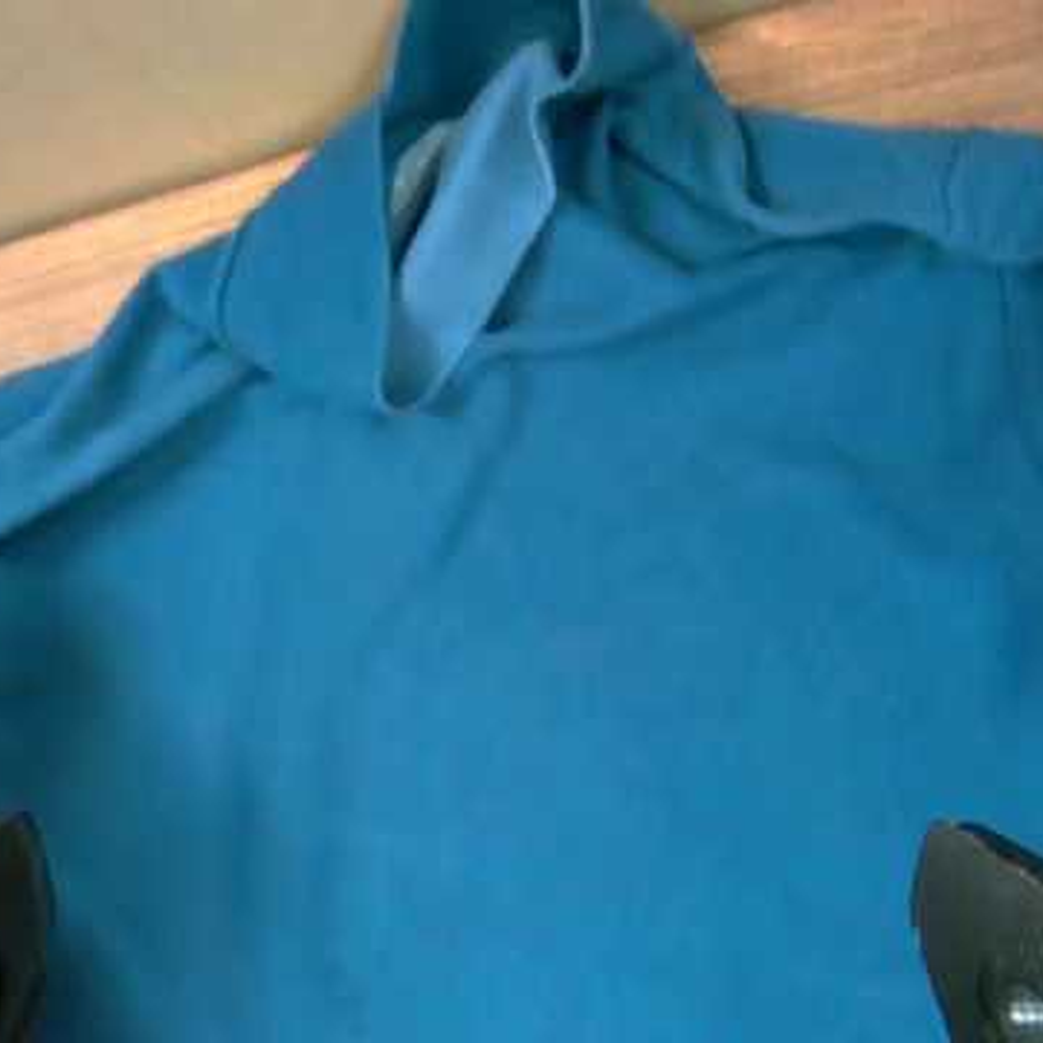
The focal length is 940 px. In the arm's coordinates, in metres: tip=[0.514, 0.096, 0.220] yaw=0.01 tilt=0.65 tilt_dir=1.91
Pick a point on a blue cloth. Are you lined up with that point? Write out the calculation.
Blue cloth: at (583, 522)
Spot straight below the gripper: (664, 743)
Gap right in the image ≈ -0.026 m
Gap up in the image ≈ 0.076 m
Image right, in the arm's axes = (cos(yaw), sin(yaw)) = (cos(0.01), sin(0.01)) = (1.000, 0.010)
Image up, in the arm's axes = (-sin(yaw), cos(yaw)) = (-0.010, 1.000)
Move = gap right · image right + gap up · image up = -0.026 · (1.000, 0.010) + 0.076 · (-0.010, 1.000) = (-0.027, 0.076) m
New position = tip + move = (0.514, 0.096) + (-0.027, 0.076) = (0.487, 0.172) m
Distance to move = √((-0.027)² + 0.076²) = 0.081 m
Lined up (within 0.02 m)? 0.081 ≥ 0.02, so no
